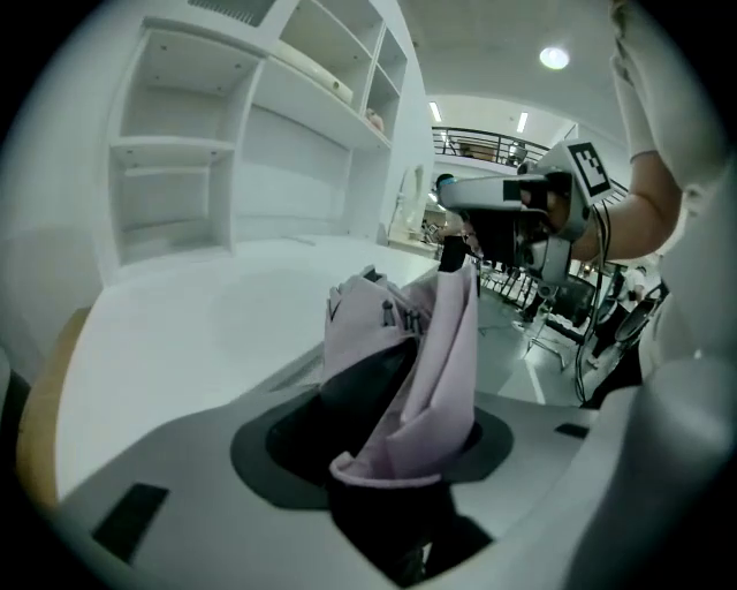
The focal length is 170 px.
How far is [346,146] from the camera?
73.0 cm

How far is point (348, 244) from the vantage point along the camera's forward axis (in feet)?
2.304

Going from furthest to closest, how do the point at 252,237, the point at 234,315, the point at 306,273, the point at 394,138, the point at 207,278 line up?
the point at 394,138, the point at 252,237, the point at 306,273, the point at 207,278, the point at 234,315

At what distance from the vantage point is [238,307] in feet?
0.608

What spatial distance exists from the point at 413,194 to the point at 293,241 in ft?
5.272

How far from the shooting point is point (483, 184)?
0.406ft

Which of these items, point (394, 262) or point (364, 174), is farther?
point (364, 174)

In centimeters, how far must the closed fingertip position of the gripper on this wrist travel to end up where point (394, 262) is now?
50.3

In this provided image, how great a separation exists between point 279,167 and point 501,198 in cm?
73.7

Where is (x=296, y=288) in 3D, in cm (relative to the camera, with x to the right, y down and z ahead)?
(-11.4, -1.1, 26.3)

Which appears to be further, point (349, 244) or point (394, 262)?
point (349, 244)

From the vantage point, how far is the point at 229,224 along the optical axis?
0.311 metres

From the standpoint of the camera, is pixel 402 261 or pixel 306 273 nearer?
pixel 306 273

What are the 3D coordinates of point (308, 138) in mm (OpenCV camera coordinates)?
(-256, -663, 564)

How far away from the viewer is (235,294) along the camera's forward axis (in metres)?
0.208

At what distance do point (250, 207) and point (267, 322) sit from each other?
1.871ft

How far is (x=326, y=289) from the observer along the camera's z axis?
11.18 inches

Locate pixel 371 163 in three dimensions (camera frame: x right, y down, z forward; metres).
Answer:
(0.014, -0.684, 0.768)

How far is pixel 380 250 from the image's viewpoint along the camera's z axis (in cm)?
72.5

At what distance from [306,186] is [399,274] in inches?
23.69

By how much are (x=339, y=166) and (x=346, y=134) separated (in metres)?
0.195

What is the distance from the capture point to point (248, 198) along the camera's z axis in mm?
490

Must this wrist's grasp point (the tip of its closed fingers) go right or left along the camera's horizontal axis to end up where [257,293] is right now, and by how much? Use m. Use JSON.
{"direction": "left", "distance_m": 0.167}

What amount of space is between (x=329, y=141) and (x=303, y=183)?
10.52 inches

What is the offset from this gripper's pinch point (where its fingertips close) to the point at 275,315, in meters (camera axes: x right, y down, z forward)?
(-0.117, -0.031, 0.079)

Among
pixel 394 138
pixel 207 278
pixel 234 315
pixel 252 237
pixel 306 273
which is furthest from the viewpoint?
pixel 394 138
